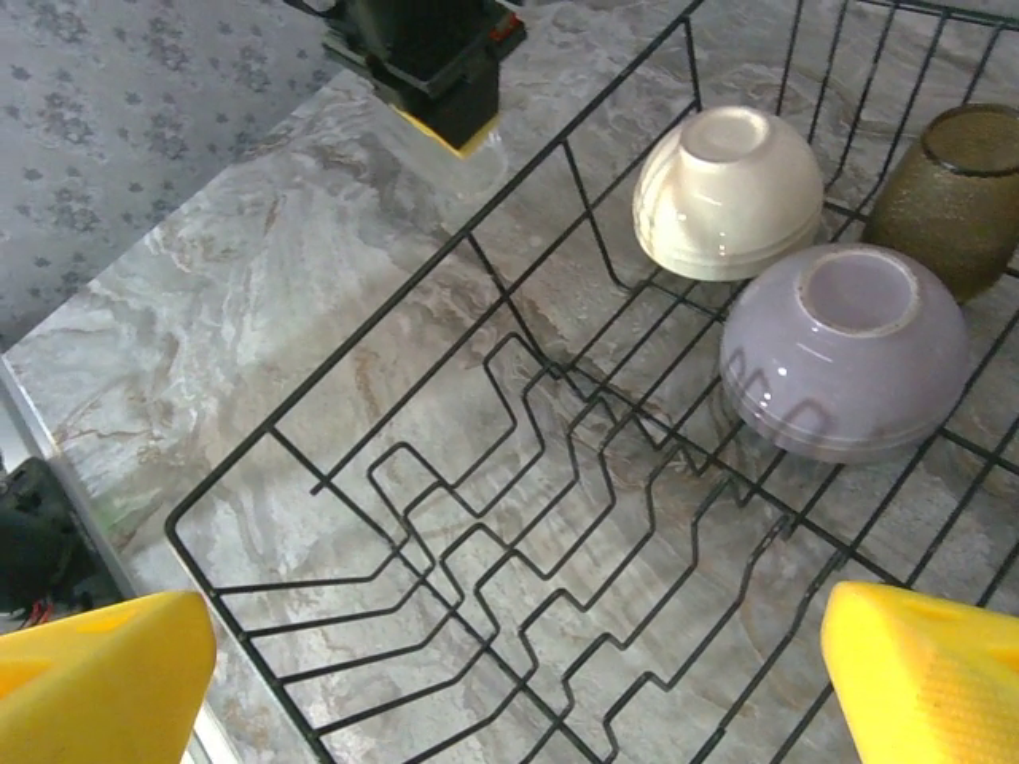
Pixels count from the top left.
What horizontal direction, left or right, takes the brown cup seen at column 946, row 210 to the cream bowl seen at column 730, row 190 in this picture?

left

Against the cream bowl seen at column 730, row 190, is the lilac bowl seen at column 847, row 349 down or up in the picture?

down

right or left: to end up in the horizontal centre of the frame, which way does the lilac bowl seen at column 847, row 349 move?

left

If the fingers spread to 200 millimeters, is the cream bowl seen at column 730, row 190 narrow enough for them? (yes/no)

yes

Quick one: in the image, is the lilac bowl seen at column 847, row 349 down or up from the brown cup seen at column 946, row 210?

down

